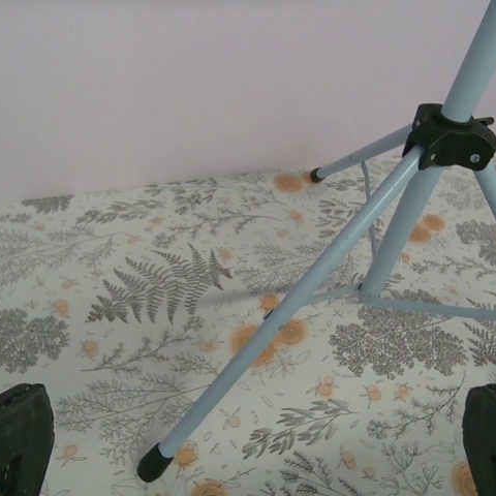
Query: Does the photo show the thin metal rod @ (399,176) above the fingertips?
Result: Yes.
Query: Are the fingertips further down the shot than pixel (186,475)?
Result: No.
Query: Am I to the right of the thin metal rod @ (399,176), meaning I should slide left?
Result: No.
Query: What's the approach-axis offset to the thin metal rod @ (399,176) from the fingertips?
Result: 22 centimeters.
